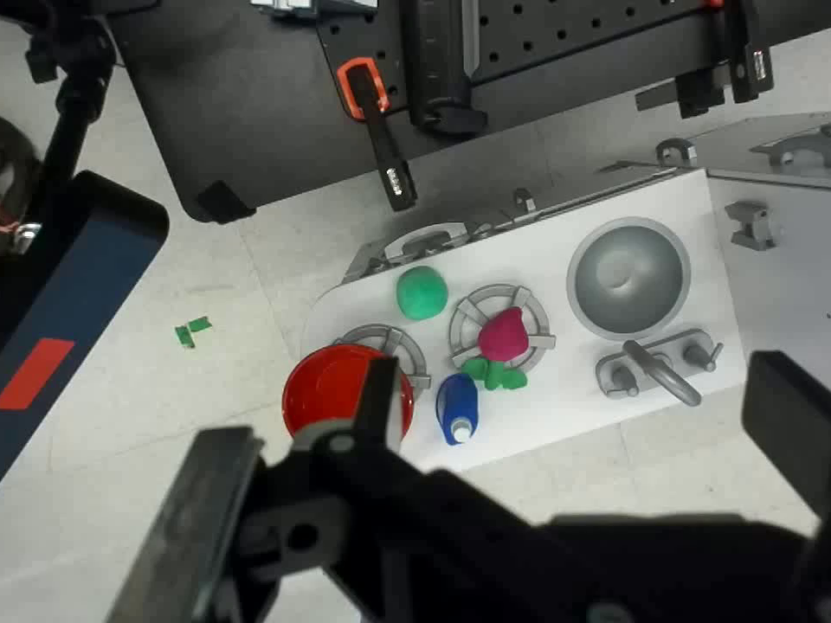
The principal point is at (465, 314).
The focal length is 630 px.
**Using the camera axes x right, y down, z forward, what are the x, y, z coordinates of the tap nozzle in centimeters?**
(23.7, 7.3, 75.3)

